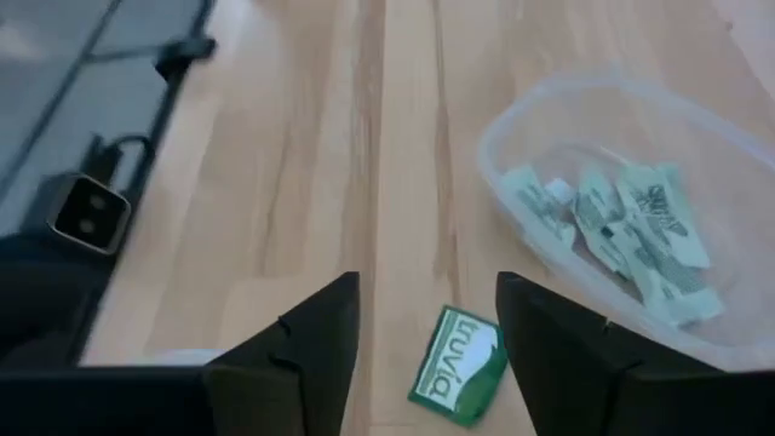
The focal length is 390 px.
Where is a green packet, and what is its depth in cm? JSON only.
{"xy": [464, 362], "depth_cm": 19.2}
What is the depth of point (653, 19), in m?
0.272
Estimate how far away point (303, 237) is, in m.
0.248
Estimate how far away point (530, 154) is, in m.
0.242
